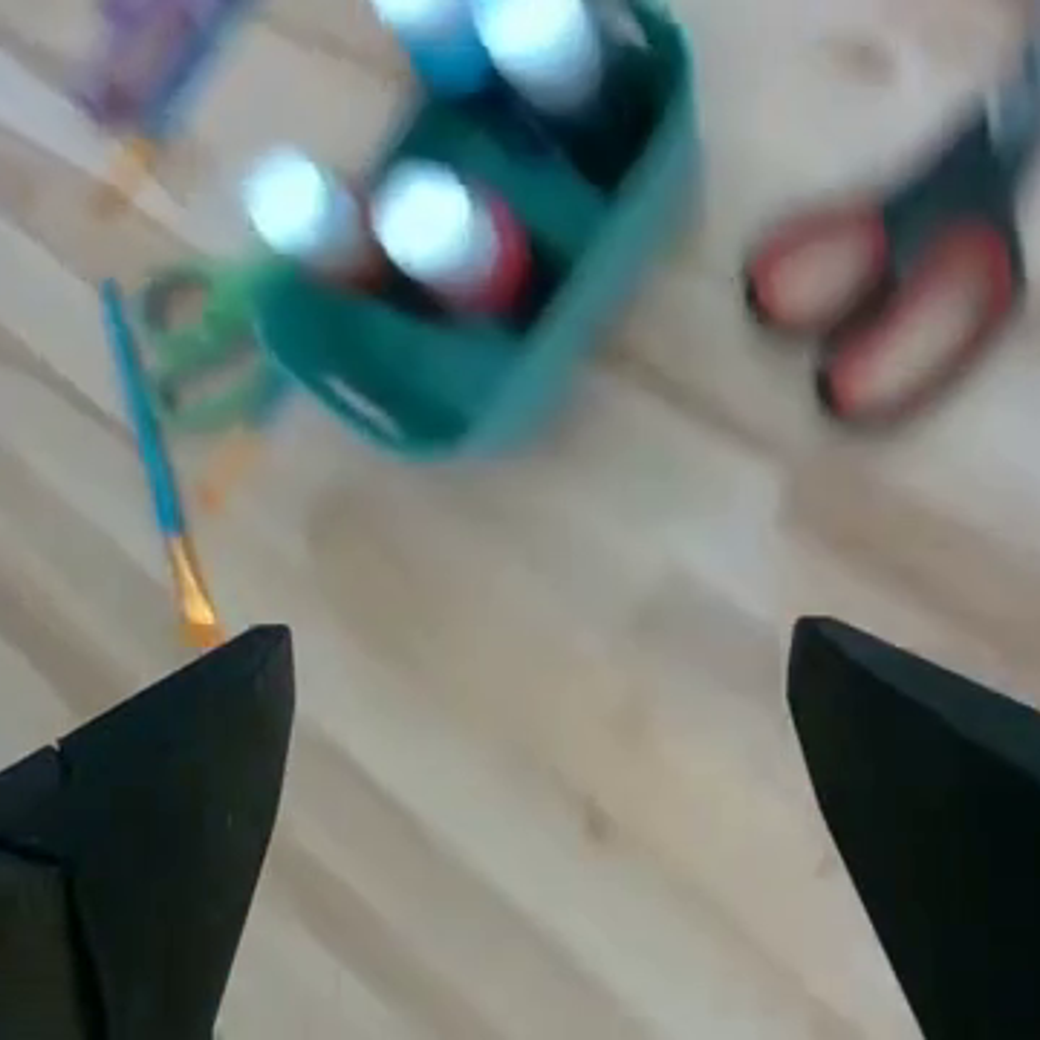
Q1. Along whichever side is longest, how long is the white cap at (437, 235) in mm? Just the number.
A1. 38

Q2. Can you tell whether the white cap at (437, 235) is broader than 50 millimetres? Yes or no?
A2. No.

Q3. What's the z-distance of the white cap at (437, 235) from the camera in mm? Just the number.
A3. 246

